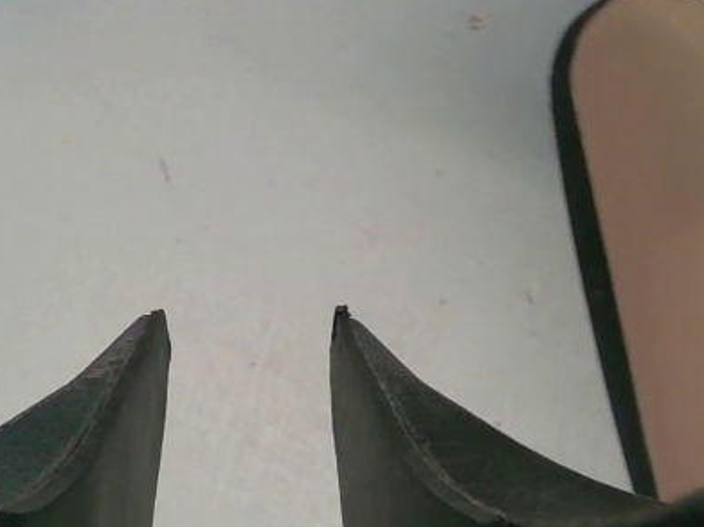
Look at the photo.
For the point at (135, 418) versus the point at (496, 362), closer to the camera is the point at (135, 418).
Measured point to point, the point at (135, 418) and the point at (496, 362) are 16.7cm apart.
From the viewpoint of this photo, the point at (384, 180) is 25.5cm away.
